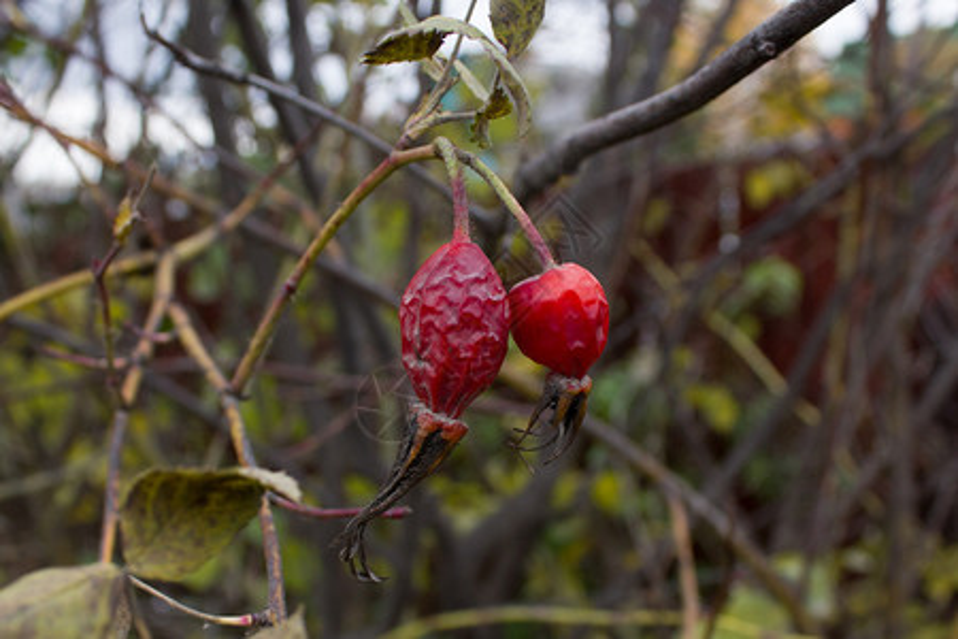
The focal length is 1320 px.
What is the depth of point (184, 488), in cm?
16.9
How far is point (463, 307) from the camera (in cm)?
16.0
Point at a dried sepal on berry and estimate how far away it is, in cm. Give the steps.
Location: (401, 480)
Edge pixels: (348, 563), (443, 416)
Size in the image = sqrt((443 - 348)**2 + (563 - 416)**2) = 175 px
Physical size ~ 2.1 cm
Depth = focal length * physical size / size in the image = 1320 * 2.1 / 175 = 15.8 cm
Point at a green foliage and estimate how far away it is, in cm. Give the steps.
Location: (190, 516)
Edge pixels: (124, 546), (284, 476)
Size in the image = sqrt((284 - 124)**2 + (546 - 476)**2) = 175 px
Physical size ~ 2.2 cm
Depth = focal length * physical size / size in the image = 1320 * 2.2 / 175 = 16.6 cm
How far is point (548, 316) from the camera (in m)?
0.17
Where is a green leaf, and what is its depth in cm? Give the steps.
Location: (488, 47)
Edge pixels: (414, 24), (529, 99)
Size in the image = sqrt((529 - 414)**2 + (99 - 24)**2) = 137 px
Physical size ~ 1.6 cm
Depth = focal length * physical size / size in the image = 1320 * 1.6 / 137 = 15.4 cm
